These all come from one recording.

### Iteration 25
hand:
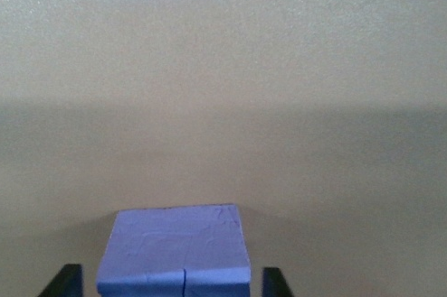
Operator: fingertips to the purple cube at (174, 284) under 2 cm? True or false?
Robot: False.

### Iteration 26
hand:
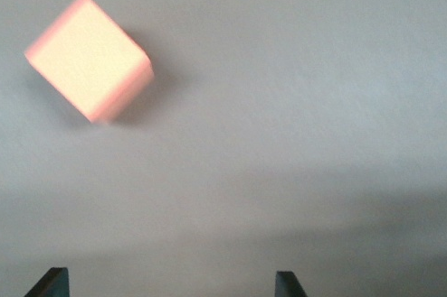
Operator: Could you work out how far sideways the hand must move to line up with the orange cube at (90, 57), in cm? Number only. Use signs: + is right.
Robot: -6.1
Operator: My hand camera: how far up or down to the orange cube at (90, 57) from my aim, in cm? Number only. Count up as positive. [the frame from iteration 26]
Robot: +12.3

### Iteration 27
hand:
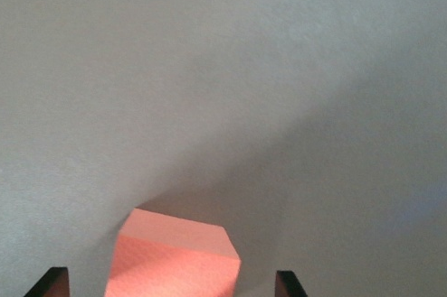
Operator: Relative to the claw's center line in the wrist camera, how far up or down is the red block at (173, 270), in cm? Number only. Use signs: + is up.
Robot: +0.8

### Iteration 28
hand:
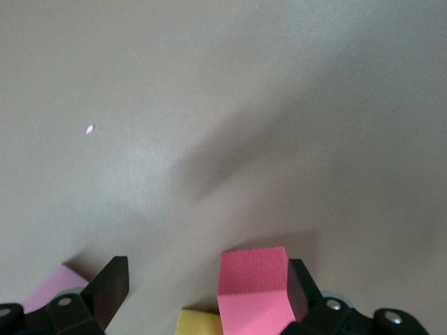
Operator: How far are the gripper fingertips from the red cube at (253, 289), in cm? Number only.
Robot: 5.6

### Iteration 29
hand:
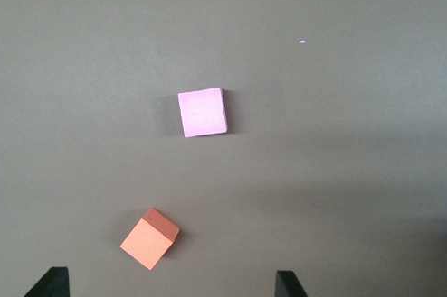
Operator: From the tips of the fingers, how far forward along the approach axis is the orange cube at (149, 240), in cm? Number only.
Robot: 35.5

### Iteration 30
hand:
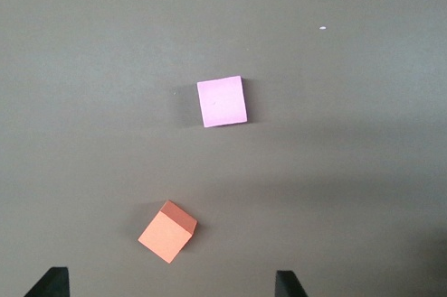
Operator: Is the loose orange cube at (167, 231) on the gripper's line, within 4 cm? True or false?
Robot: False.
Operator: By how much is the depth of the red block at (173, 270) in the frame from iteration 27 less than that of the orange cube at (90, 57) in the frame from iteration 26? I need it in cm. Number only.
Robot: 7.2
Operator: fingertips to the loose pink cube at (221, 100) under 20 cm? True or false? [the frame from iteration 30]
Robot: False.
